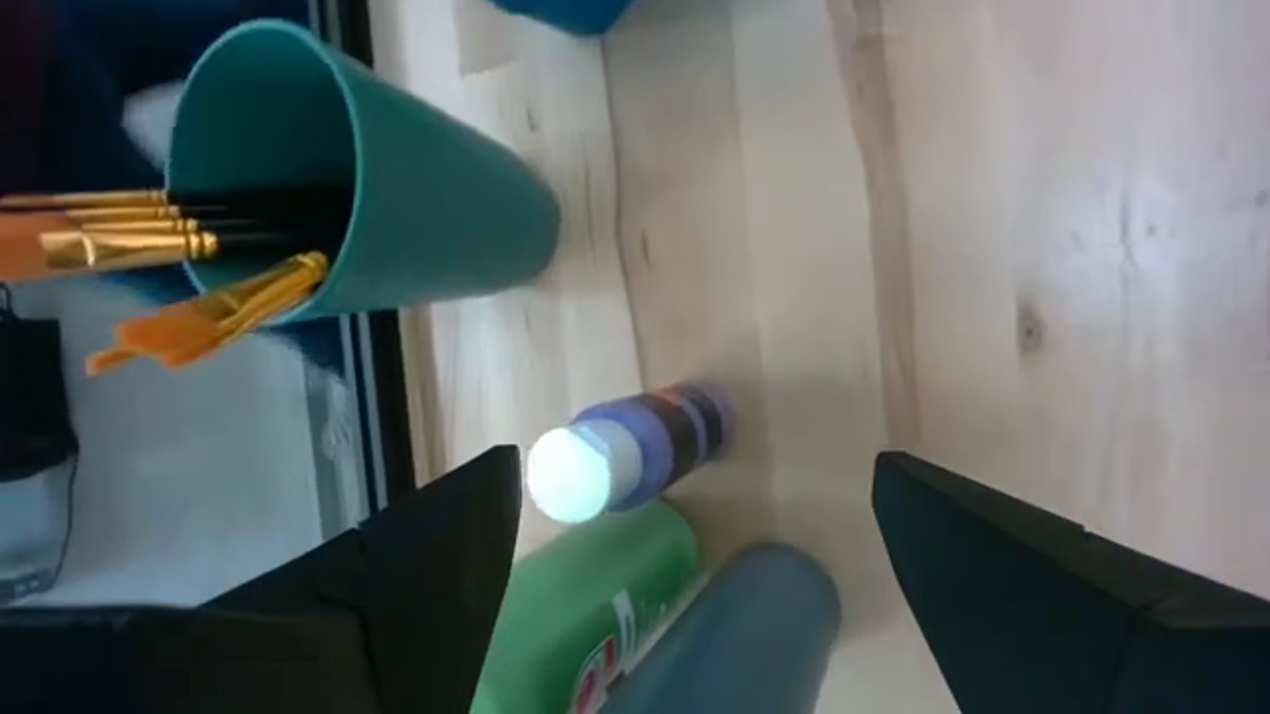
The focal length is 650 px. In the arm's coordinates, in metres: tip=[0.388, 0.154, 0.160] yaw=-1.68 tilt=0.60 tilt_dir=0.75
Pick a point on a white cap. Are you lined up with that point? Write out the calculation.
White cap: pixel (634, 455)
Where the gripper would land if it went straight down: (850, 425)
Error right in the image: about -0.045 m
Error up in the image: about -0.005 m
Image right, in the arm's axes = (cos(yaw), sin(yaw)) = (cos(-1.68), sin(-1.68)) = (-0.109, -0.994)
Image up, in the arm's axes = (-sin(yaw), cos(yaw)) = (0.994, -0.109)
Move = error right * image right + error up * image up = -0.045 * (-0.109, -0.994) + (-0.005) * (0.994, -0.109) = (0.000, 0.045) m
New position = tip + move = (0.388, 0.154) + (0.000, 0.045) = (0.388, 0.199) m
Distance to move = sqrt(0.000^2 + 0.045^2) = 0.045 m
Lined up (within 0.02 m)? 0.045 >= 0.02, so no
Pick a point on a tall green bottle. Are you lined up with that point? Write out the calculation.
Tall green bottle: pixel (594, 625)
Where the gripper would land if it went straight down: (850, 425)
Error right in the image: about -0.058 m
Error up in the image: about -0.056 m
Image right, in the arm's axes = (cos(yaw), sin(yaw)) = (cos(-1.68), sin(-1.68)) = (-0.109, -0.994)
Image up, in the arm's axes = (-sin(yaw), cos(yaw)) = (0.994, -0.109)
Move = error right * image right + error up * image up = -0.058 * (-0.109, -0.994) + (-0.056) * (0.994, -0.109) = (-0.049, 0.064) m
New position = tip + move = (0.388, 0.154) + (-0.049, 0.064) = (0.339, 0.218) m
Distance to move = sqrt((-0.049)^2 + 0.064^2) = 0.081 m
Lined up (within 0.02 m)? 0.081 >= 0.02, so no
